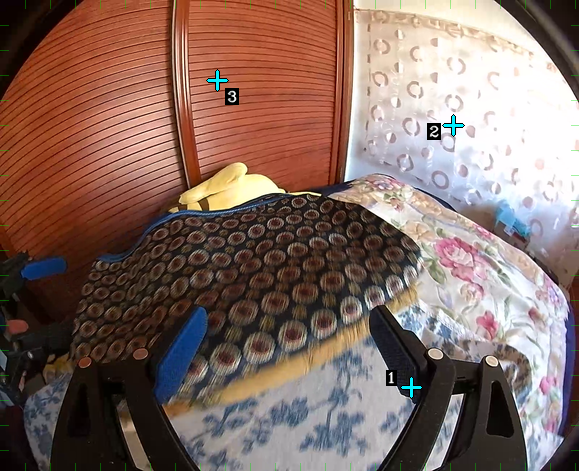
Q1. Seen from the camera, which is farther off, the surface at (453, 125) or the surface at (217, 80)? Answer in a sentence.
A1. That's the surface at (453, 125).

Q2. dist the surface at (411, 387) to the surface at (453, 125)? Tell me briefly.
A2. Close to 1715 mm.

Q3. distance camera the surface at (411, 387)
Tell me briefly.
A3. Depth: 63 mm.

